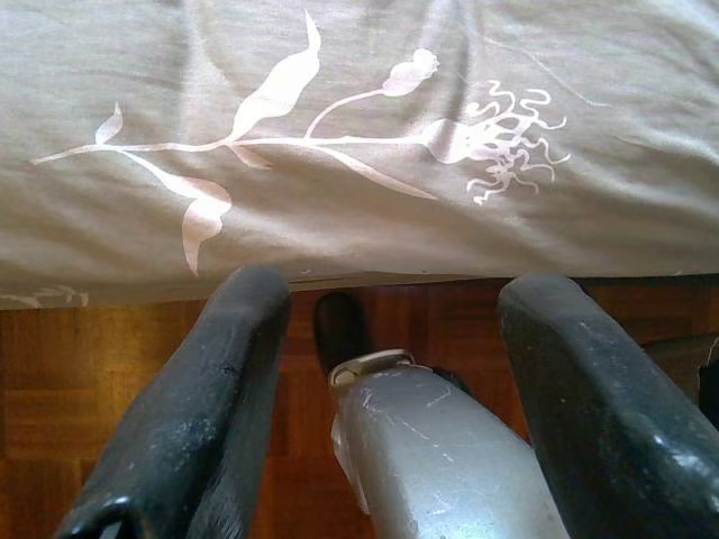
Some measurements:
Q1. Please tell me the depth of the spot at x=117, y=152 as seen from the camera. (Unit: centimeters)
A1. 21.4 cm

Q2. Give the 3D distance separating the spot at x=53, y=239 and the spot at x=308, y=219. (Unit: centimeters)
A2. 13.1 cm

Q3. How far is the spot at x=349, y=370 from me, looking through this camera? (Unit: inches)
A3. 16.9 in

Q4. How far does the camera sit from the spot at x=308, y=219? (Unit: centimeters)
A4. 22.9 cm

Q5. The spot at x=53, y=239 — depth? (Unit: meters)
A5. 0.228 m

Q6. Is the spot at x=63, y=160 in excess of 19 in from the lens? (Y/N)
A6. N

